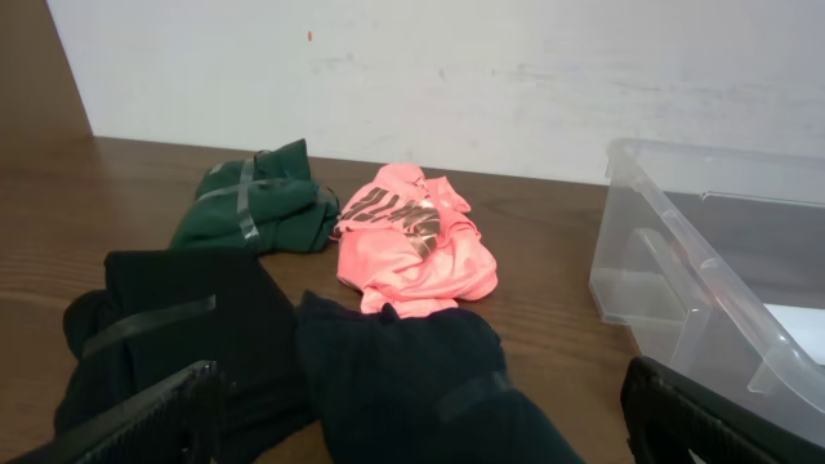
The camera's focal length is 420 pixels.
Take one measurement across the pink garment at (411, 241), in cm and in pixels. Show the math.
Actual size ~ 13.2 cm
Edges: (338, 276), (465, 216)
Size in pixels = sqrt((465 - 338)**2 + (276 - 216)**2) = 140 px
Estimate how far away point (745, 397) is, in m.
0.181
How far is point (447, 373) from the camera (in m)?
0.246
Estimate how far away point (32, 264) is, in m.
0.369
